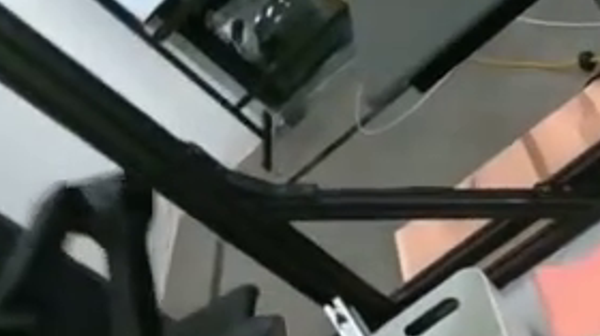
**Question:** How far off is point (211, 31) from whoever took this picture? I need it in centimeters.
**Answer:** It's 374.6 cm away.

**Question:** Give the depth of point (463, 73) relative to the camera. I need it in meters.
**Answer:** 2.739 m.

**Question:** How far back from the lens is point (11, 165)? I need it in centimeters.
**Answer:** Approximately 320.1 cm.

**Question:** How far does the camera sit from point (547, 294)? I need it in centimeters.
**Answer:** Maybe 53.2 cm.

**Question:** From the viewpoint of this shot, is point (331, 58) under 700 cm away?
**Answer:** Yes.

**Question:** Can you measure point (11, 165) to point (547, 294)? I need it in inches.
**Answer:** Looks like 118.6 in.

